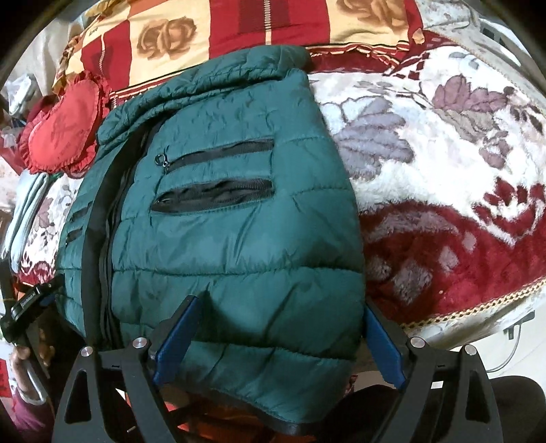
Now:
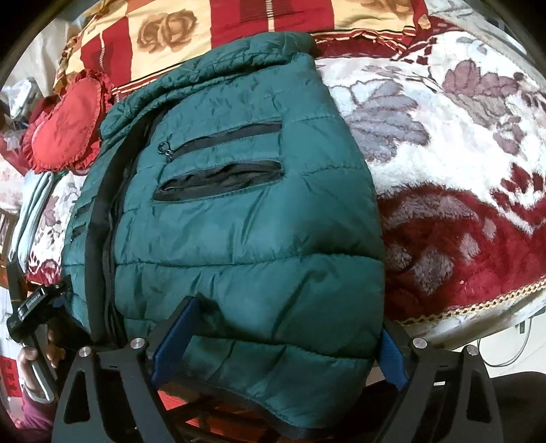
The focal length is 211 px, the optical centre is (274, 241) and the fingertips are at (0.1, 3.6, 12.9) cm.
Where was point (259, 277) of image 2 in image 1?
[251, 287]
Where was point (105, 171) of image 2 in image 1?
[103, 178]
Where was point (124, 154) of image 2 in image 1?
[121, 163]
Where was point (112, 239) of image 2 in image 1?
[109, 246]
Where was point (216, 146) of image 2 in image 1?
[211, 161]
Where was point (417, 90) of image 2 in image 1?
[406, 107]
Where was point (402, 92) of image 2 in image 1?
[391, 109]
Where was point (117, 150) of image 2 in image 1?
[114, 158]
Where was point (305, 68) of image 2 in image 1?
[299, 86]
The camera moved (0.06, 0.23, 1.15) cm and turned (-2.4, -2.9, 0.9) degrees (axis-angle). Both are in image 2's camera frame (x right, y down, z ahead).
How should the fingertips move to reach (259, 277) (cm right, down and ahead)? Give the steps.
In image 1: (251, 287)
Lens distortion: small
With the camera's turn undone = (251, 287) rotated by (2.4, 2.9, -0.9) degrees = (263, 278)
Shift in x = 263 - 259 = 4 px, too small to triangulate
Depth ~ 9.8 cm
Right of the camera = (x - centre x) * depth / focal length = (259 - 274) * 9.8 / 211 = -0.7 cm
Down from the camera = (y - centre y) * depth / focal length = (277 - 241) * 9.8 / 211 = 1.7 cm
Offset = (right, down, depth) - fingertips = (-0.7, 1.7, 9.8) - (0.1, 3.6, 12.9) = (-0.8, -1.9, -3.1) cm
Between the fingers? no
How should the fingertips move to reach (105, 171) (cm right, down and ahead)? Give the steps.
In image 1: (103, 178)
Lens distortion: too large to triangulate
Depth ~ 18.6 cm
Right of the camera ~ -20.7 cm
Down from the camera ~ -8.7 cm
Offset = (right, down, depth) - fingertips = (-20.7, -8.7, 18.6) - (0.1, 3.6, 12.9) = (-20.8, -12.3, 5.7) cm
Between the fingers? no
